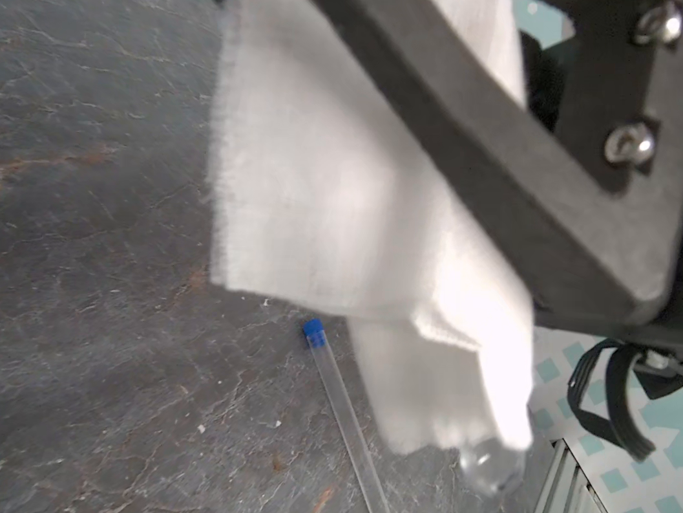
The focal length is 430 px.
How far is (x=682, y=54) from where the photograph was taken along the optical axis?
0.06m

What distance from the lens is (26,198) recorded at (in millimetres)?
286

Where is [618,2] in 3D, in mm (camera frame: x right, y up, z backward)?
(47, 40, -69)

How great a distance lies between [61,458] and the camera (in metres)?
0.22

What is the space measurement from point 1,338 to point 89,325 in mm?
36

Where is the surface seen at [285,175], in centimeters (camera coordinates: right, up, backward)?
(-0.8, 1.1, -7.0)

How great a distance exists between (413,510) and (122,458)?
0.21 metres

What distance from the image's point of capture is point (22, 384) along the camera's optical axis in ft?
0.75

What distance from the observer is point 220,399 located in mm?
285

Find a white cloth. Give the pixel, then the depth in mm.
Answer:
[335, 186], 69 mm

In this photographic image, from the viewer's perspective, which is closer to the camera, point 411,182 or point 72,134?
point 411,182

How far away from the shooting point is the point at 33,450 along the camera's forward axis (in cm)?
21.5

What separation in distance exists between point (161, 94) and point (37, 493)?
1.029ft

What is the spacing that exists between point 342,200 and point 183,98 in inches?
16.41

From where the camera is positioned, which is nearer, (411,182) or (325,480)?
(411,182)

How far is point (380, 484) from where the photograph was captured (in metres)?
0.33

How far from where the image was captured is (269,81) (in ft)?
0.22

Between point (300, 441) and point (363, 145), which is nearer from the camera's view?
point (363, 145)
